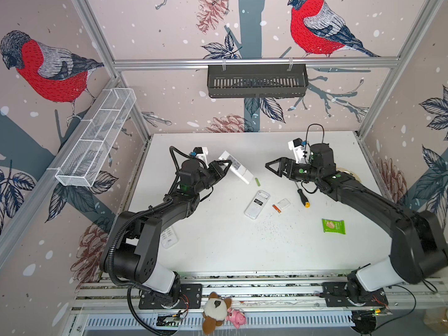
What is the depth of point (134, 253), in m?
0.450
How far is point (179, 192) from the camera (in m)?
0.729
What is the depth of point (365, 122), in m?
1.195
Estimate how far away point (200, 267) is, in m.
0.814
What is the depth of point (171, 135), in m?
1.231
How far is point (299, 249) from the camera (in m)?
0.846
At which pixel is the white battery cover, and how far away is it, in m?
(284, 203), 0.960 m
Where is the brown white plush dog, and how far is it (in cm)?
(216, 308), 69.1 cm
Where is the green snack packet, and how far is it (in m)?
(329, 226), 0.889 m
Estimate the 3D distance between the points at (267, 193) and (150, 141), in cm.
70.2
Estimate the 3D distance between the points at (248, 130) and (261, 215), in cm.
50.7
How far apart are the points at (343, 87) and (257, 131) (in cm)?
47.7
